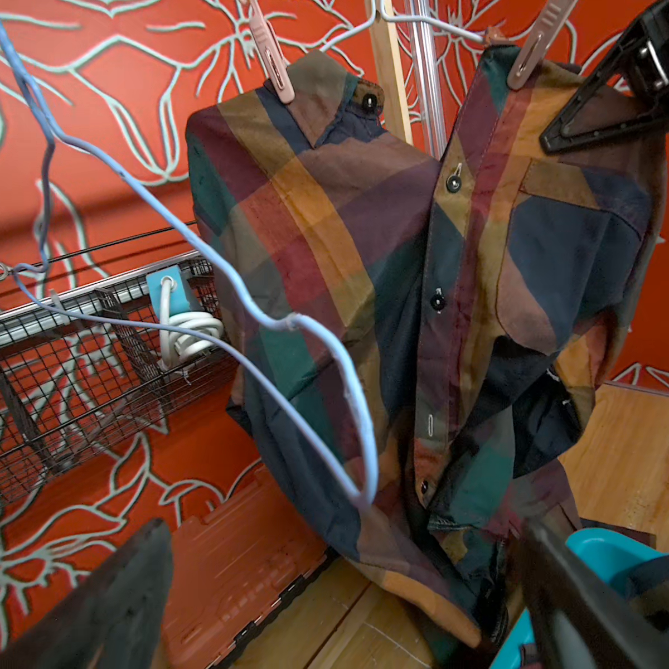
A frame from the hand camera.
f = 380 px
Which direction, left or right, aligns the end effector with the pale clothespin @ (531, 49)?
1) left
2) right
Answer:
2
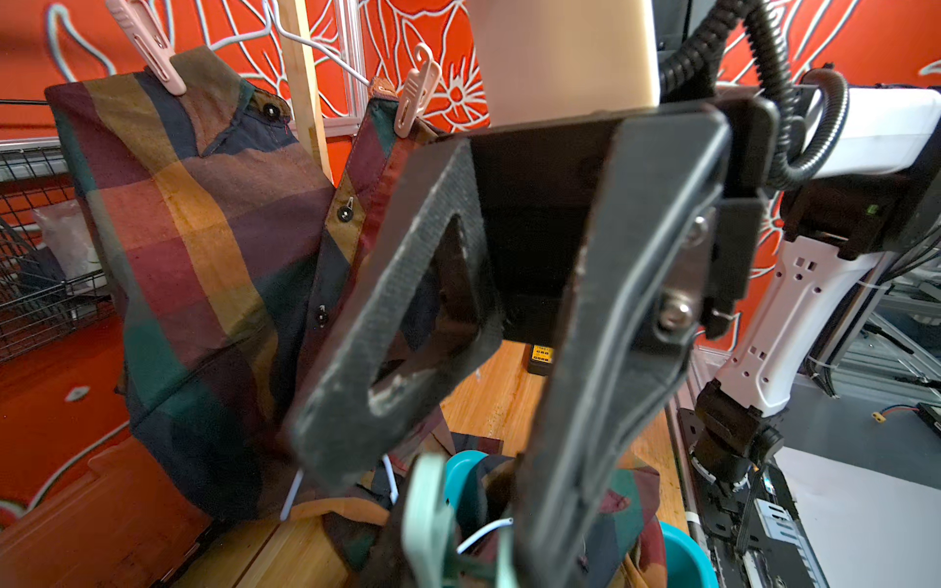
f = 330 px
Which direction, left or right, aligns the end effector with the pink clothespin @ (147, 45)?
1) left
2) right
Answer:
1
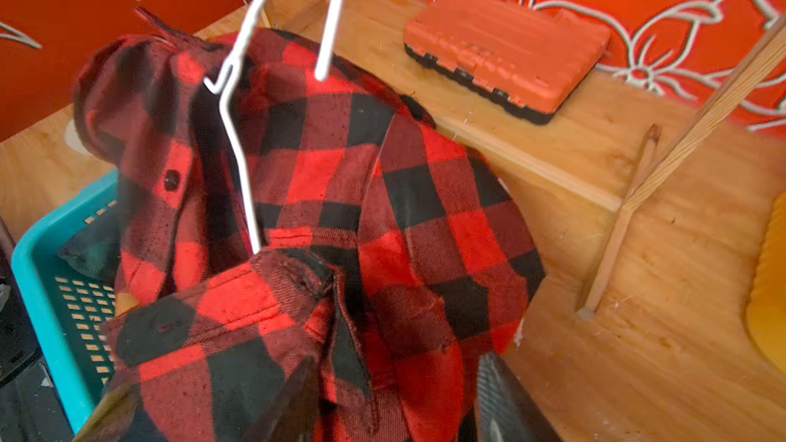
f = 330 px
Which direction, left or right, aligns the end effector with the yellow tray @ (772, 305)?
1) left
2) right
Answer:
2
